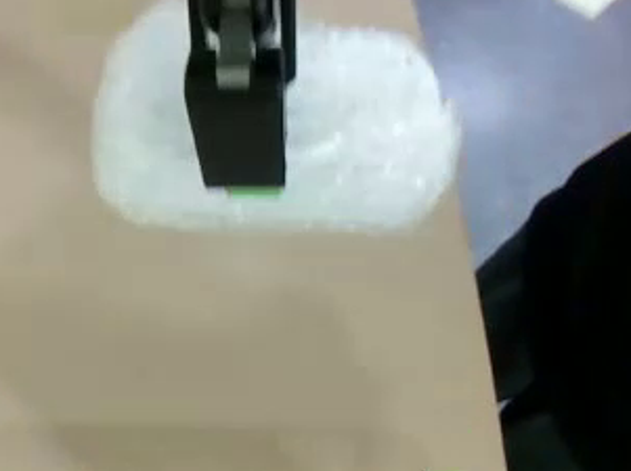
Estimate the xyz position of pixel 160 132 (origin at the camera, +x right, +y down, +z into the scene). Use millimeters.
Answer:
(-58, -39, 286)

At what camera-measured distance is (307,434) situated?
0.527m

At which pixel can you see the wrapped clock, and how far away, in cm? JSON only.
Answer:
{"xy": [370, 143], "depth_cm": 31.1}

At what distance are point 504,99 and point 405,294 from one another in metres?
1.559

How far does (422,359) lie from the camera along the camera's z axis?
1.900ft

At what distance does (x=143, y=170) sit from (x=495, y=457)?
390 millimetres

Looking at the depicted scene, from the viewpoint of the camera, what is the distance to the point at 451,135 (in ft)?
1.078

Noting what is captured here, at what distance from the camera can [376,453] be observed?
535mm

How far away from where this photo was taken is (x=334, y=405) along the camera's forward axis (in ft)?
1.779

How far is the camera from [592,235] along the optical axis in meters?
0.690

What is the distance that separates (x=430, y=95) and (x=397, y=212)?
0.054 meters

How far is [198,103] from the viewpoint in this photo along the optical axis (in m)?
0.209

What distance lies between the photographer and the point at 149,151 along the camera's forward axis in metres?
0.288

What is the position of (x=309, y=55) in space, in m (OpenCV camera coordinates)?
(-0.001, -0.076, 0.318)

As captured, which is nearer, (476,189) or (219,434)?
(219,434)

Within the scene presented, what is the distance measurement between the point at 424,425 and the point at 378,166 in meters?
0.302

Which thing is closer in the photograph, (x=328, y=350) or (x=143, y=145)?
(x=143, y=145)
